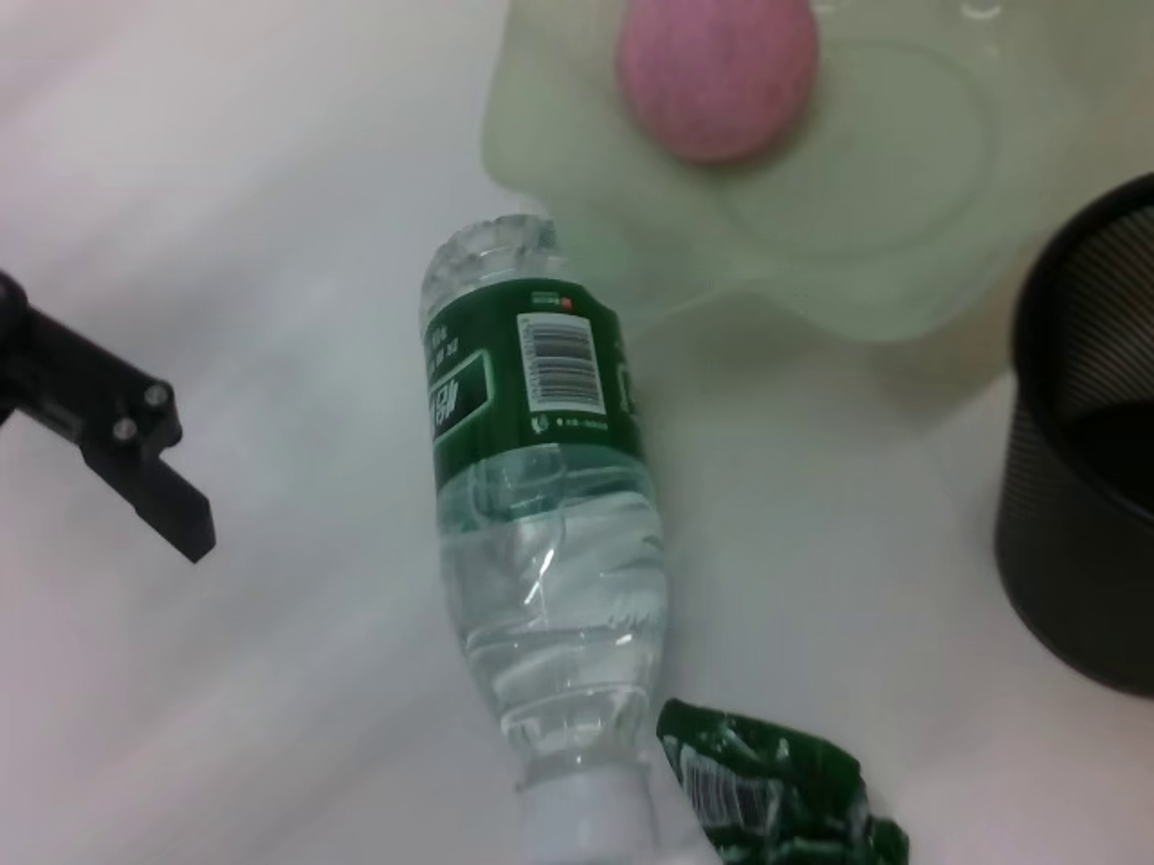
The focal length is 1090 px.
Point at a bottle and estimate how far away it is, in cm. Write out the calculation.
Pixel: (547, 512)
Opposite edges: (442, 549), (661, 531)
Size in the image = sqrt((661 - 442)**2 + (549 - 531)**2) = 220 px
Physical size ~ 5.8 cm
Distance from the camera = focal length * physical size / size in the image = 1090 * 5.8 / 220 = 28.7 cm
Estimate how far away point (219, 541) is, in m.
0.364
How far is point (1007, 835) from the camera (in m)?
0.265
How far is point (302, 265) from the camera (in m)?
0.412
